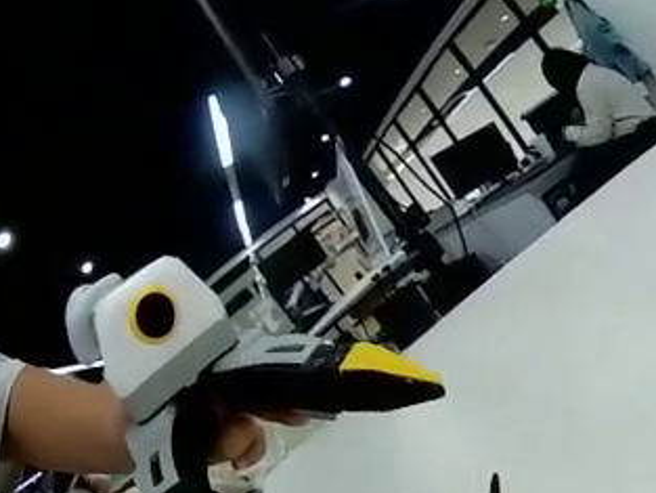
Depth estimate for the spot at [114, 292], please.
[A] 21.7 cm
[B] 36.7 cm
[A]
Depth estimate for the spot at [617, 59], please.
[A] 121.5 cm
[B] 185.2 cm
[B]
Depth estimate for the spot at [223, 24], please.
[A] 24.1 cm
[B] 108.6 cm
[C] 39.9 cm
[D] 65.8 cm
[D]
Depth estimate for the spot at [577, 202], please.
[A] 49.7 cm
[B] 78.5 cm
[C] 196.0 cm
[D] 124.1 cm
[C]
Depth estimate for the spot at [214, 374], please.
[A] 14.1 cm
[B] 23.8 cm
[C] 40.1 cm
[B]
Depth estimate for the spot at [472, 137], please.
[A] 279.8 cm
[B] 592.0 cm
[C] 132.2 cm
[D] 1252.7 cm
[A]
